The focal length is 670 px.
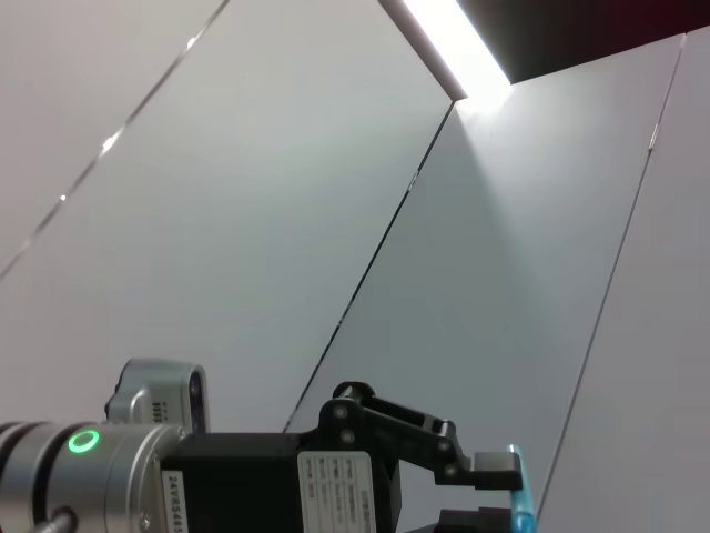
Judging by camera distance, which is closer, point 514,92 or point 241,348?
point 241,348

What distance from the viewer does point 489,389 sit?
28.87 inches

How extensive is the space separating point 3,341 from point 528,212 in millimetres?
636

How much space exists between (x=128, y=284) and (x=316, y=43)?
1.527 feet

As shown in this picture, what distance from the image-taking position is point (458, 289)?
2.876 feet

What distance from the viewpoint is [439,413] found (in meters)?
0.754

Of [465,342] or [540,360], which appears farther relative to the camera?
[465,342]

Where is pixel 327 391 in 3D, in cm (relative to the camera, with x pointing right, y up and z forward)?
(-4.7, -16.6, 90.5)

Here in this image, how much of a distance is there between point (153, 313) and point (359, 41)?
54.9 centimetres

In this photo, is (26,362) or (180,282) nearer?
(26,362)

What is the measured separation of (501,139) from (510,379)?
0.461m

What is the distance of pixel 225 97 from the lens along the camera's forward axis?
890 mm

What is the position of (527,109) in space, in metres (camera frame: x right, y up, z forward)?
(0.259, 0.250, 1.063)

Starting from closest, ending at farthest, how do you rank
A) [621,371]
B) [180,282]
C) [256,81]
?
1. [621,371]
2. [180,282]
3. [256,81]

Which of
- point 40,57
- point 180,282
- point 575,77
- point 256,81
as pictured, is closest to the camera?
point 40,57

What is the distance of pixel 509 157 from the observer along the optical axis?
1.006m

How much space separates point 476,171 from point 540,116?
12.7cm

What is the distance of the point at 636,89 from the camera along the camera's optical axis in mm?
928

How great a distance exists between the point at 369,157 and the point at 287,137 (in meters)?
0.160

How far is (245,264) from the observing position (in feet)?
2.916

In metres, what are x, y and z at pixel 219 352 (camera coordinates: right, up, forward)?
(-0.182, -0.107, 0.852)

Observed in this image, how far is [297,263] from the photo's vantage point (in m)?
0.948

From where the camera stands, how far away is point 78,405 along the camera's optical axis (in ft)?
2.402
